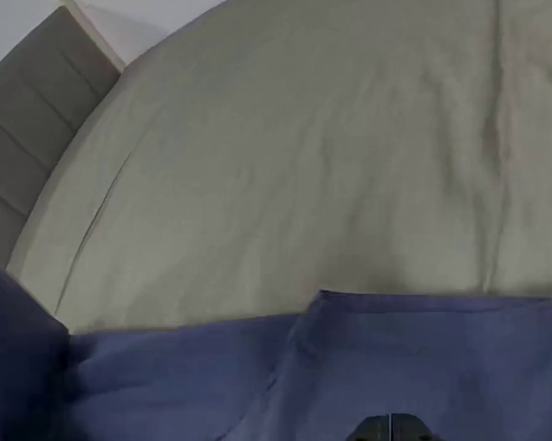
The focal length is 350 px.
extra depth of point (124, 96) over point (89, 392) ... 557 millimetres
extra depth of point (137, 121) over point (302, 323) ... 422 millimetres
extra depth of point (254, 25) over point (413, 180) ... 389 millimetres
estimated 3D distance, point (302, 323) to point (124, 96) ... 839 millimetres
